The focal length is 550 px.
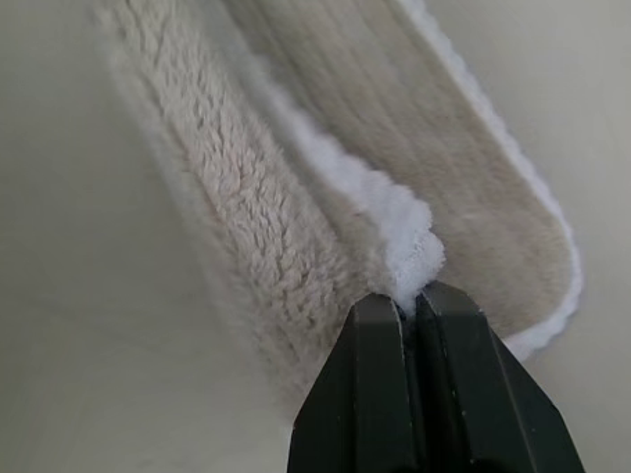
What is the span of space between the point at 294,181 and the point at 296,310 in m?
0.024

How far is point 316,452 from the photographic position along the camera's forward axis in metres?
0.060

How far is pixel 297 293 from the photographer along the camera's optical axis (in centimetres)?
10.1

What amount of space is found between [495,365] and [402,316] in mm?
20

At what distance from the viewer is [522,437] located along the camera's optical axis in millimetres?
58

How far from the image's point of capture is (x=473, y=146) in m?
0.147

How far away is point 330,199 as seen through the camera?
0.330 feet

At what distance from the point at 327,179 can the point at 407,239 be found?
2.0 centimetres

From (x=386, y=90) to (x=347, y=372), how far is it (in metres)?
0.099

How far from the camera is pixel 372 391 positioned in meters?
0.064

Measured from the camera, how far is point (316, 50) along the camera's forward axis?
150 millimetres

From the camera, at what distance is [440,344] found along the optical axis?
7.0 cm

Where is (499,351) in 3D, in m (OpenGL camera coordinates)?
(0.024, -0.015, -0.070)

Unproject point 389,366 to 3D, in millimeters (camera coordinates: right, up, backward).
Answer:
(9, -16, -67)

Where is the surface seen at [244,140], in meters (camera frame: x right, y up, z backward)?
(-0.014, 0.019, -0.110)

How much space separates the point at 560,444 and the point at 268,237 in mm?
63

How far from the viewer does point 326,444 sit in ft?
0.199

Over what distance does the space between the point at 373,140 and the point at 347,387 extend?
0.086 metres
